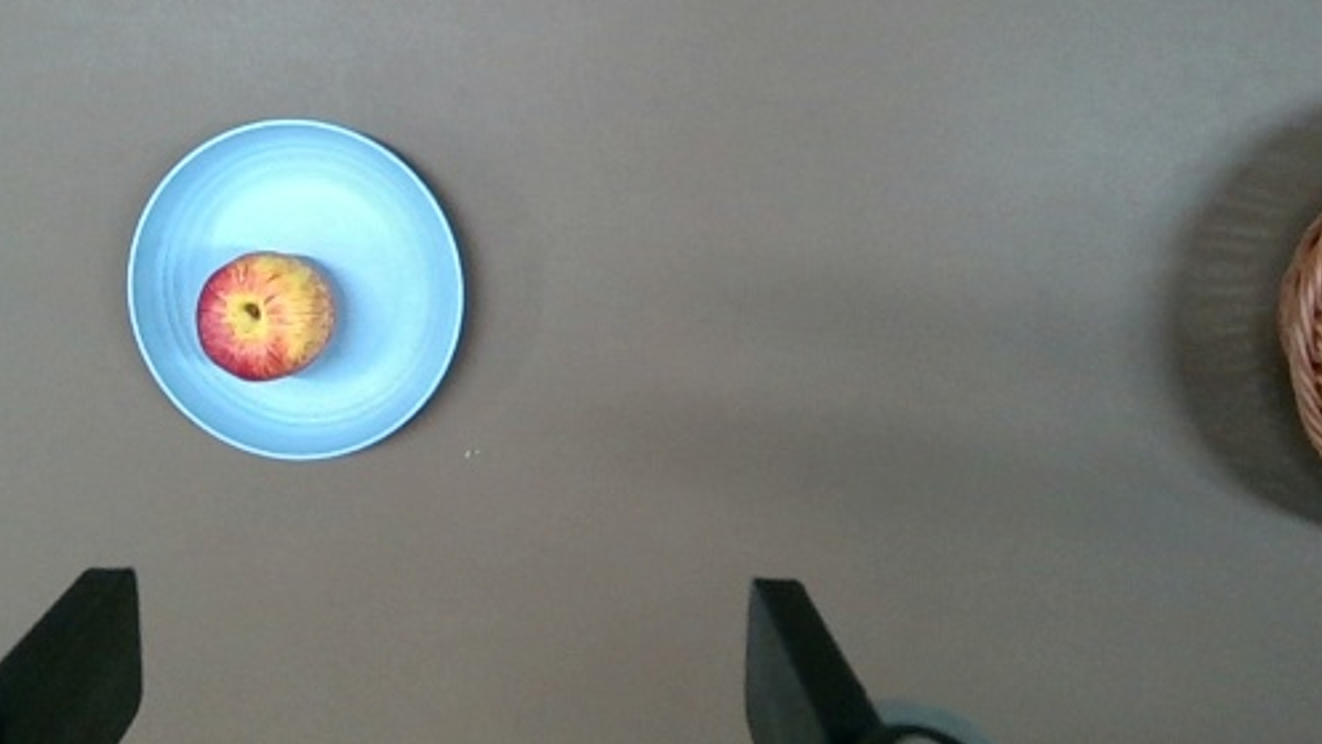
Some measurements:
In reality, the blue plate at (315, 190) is 20 cm wide.
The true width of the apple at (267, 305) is 7 cm.
